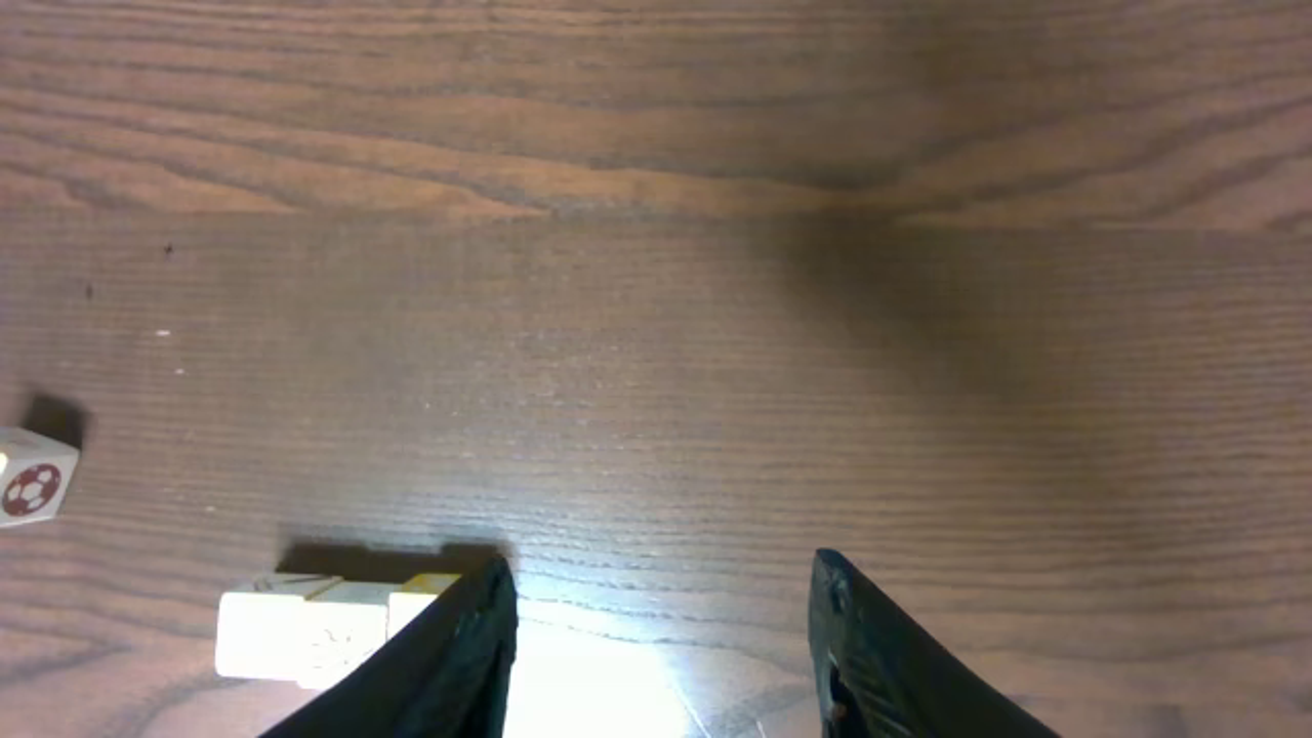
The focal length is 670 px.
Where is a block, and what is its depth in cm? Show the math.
Pixel: (37, 460)
Edge pixels: (39, 435), (39, 519)
Apparent size = 519 - 435 = 84 px
True size: about 3.3 cm
Depth = focal length * true size / apparent size = 670 * 3.3 / 84 = 26.3 cm
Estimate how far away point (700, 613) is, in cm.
25.6
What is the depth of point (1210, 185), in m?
0.26
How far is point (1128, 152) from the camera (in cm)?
26.1
